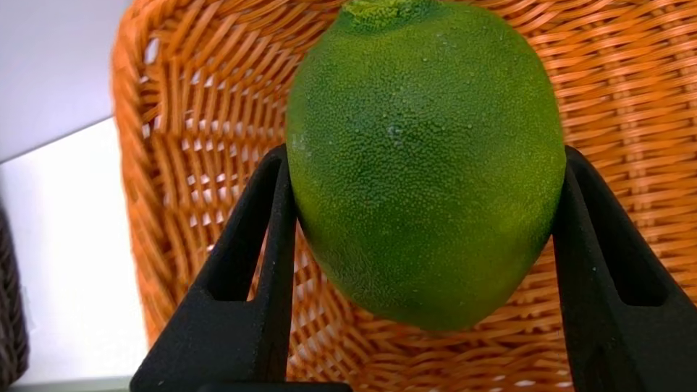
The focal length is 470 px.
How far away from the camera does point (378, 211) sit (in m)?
0.093

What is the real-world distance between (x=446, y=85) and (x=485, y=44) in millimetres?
14

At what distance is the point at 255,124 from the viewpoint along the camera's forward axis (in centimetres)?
19.8

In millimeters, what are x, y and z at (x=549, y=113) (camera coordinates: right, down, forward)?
(43, -18, 98)

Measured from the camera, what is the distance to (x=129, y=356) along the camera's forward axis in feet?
0.975

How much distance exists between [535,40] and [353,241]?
126 mm

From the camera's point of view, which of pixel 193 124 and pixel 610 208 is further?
pixel 193 124

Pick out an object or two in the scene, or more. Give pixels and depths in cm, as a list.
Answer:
- round green lime [424,160]: 8.9 cm
- orange rectangular basket [692,95]: 15.3 cm

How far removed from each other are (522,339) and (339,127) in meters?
0.129

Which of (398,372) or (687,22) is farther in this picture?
(398,372)

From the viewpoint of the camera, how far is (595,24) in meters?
0.166

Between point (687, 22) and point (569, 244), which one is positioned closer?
point (569, 244)

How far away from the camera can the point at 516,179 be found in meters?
0.092

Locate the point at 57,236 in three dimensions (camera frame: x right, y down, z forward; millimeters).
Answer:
(-194, 27, 326)

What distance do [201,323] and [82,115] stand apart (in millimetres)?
261

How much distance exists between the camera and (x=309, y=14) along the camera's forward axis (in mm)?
174

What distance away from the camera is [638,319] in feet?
0.247

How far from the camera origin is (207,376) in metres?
0.072
